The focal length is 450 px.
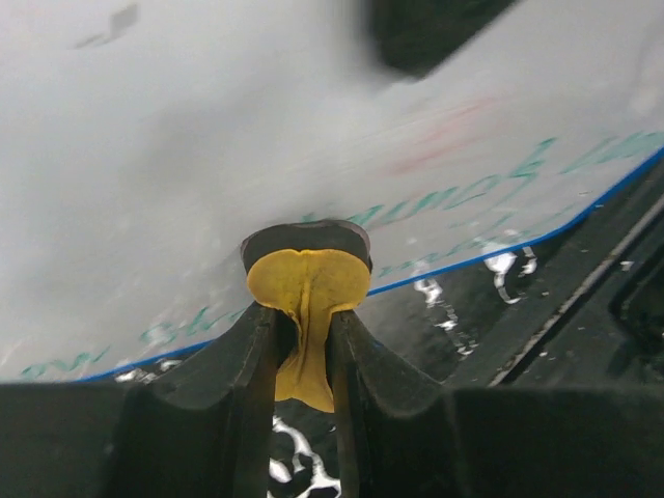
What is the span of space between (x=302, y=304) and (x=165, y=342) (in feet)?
0.410

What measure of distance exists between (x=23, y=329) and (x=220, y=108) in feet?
0.469

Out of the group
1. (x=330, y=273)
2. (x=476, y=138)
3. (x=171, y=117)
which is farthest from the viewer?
(x=476, y=138)

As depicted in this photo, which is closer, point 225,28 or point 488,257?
point 225,28

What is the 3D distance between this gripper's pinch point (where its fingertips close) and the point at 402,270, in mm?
103

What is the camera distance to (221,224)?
0.221m

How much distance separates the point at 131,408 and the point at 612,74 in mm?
304

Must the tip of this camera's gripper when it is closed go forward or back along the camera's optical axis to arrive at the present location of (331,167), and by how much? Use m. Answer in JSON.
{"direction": "forward", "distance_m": 0.081}

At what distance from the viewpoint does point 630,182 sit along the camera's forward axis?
26.9 cm

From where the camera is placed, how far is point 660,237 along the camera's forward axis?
0.272 meters

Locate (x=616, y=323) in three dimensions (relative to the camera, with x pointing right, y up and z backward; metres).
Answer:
(0.166, -0.043, -0.268)

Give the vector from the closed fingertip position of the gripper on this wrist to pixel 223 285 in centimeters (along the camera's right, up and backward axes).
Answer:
(-4.5, 0.1, -7.4)

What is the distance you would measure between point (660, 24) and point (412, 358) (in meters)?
0.235

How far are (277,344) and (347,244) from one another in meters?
0.036

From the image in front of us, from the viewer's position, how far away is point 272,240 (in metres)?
0.121

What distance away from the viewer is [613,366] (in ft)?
0.886

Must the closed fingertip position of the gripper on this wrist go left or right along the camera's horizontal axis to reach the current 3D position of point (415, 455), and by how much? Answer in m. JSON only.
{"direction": "right", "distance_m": 0.018}

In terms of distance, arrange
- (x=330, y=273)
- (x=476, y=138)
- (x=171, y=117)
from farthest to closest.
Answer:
(x=476, y=138) → (x=171, y=117) → (x=330, y=273)

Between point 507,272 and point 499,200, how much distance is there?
0.130 feet

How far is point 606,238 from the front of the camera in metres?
0.267

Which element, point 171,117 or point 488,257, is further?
point 488,257

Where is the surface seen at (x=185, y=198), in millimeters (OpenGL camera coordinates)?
(-72, 25, -217)

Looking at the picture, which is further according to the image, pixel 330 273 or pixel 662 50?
pixel 662 50

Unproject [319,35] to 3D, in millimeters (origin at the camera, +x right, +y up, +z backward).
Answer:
(-7, 107, -225)

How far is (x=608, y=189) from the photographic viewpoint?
10.44 inches

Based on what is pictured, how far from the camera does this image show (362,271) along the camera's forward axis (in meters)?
0.121

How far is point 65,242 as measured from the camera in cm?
20.7
